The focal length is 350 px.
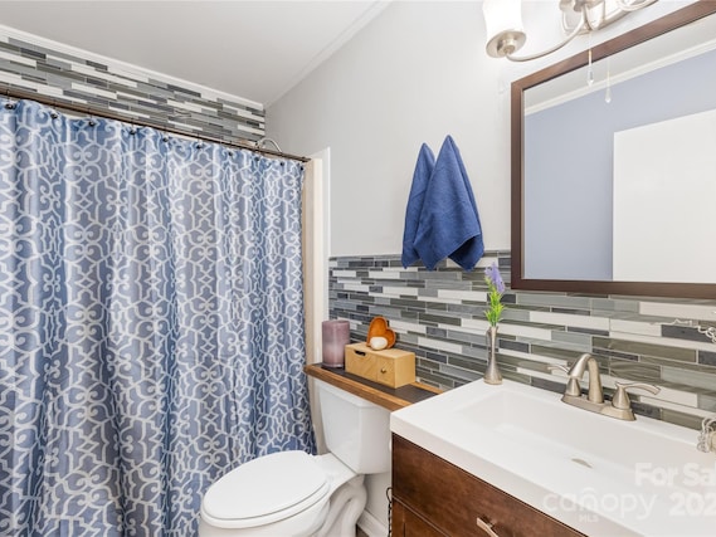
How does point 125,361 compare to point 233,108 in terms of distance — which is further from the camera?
point 233,108

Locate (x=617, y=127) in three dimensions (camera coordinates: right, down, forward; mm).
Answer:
(710, -386, 952)

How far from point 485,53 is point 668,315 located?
1.01m

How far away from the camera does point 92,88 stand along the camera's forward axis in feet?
6.72

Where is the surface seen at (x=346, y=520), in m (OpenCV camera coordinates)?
(-0.05, 1.13, 1.58)

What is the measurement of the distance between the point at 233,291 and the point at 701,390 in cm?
171

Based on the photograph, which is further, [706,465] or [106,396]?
[106,396]

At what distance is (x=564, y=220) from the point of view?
3.46 feet

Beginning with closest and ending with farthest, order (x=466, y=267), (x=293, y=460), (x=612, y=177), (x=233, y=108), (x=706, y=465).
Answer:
(x=706, y=465) < (x=612, y=177) < (x=466, y=267) < (x=293, y=460) < (x=233, y=108)

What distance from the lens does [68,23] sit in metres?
1.78

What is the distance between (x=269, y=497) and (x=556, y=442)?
0.97 m

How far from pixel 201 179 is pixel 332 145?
71 centimetres

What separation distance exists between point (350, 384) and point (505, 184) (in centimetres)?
96

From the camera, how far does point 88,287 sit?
1.44 meters

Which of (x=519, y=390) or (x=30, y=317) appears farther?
(x=30, y=317)

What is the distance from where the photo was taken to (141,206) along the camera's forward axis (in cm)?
153

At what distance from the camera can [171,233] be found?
5.19 ft

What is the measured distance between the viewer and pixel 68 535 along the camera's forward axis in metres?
1.35

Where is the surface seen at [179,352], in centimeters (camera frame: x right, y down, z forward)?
(-81, 38, 160)

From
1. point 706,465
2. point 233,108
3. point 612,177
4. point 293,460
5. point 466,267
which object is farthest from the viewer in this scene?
point 233,108

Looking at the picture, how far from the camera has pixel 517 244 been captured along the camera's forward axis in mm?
1133

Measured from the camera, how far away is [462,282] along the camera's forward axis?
1.30m

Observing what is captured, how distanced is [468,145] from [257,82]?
66.0 inches
